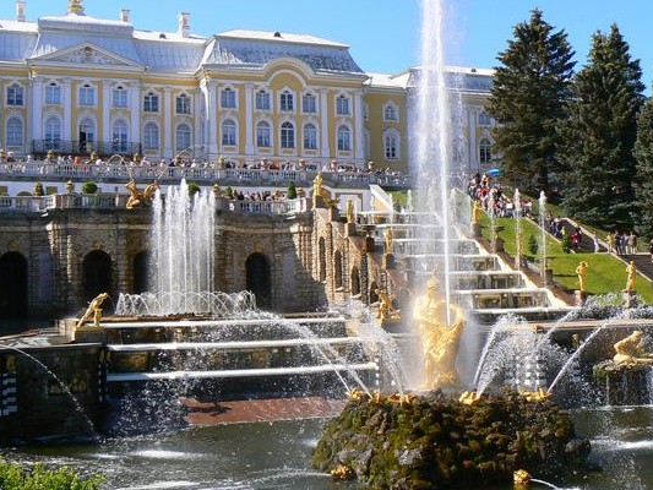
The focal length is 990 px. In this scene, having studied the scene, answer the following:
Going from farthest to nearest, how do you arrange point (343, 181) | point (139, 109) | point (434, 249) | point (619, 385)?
1. point (139, 109)
2. point (343, 181)
3. point (434, 249)
4. point (619, 385)

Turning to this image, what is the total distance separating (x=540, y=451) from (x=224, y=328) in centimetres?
1347

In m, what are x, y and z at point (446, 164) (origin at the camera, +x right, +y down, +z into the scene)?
(2.85, -1.91, 23.43)

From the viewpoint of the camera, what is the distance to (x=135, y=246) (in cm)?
3894

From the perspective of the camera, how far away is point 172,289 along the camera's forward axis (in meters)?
39.0

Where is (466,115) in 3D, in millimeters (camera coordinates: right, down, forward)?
(10085, -9338, 71178)

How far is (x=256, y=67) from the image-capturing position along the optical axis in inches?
2525

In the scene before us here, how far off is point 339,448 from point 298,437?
4.29 m

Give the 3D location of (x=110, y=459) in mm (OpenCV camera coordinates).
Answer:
(-4215, 4212, 19684)

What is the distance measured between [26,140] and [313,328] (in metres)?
38.2

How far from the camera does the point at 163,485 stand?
1696cm

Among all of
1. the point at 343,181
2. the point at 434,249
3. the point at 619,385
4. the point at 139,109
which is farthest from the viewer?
the point at 139,109

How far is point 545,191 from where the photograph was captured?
56.3 metres

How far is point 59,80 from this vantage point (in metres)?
61.8

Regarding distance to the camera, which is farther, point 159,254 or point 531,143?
point 531,143

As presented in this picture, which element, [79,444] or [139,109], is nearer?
[79,444]

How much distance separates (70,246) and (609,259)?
2275 centimetres

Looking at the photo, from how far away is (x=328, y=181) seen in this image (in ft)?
168

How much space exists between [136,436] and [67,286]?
16.8 m

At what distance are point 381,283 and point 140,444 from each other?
48.7 ft

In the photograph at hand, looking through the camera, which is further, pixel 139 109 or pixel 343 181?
pixel 139 109

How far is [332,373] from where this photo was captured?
2666cm

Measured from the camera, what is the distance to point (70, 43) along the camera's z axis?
62594 mm
